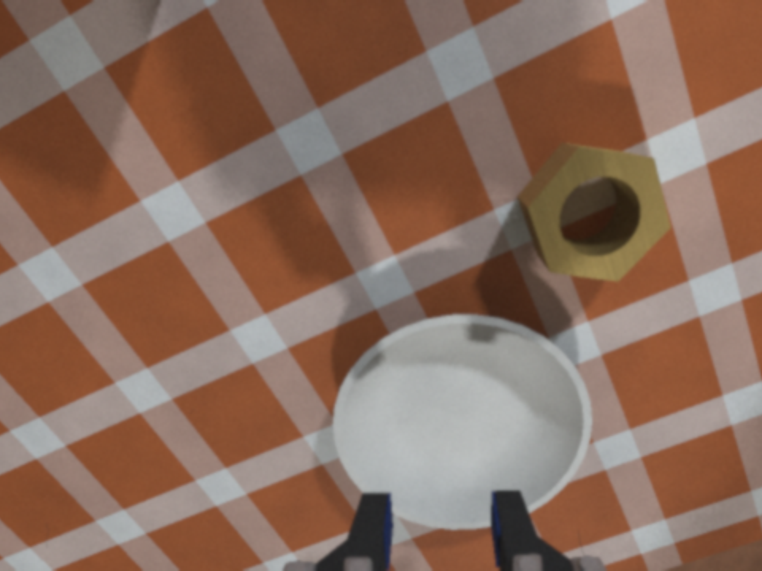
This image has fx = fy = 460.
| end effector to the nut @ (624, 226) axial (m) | 0.042 |
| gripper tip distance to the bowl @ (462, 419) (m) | 0.047 |
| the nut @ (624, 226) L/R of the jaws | right |
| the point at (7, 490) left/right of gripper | left |
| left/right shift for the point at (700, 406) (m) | 0.106 right |
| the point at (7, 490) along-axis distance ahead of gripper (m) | 0.049 |
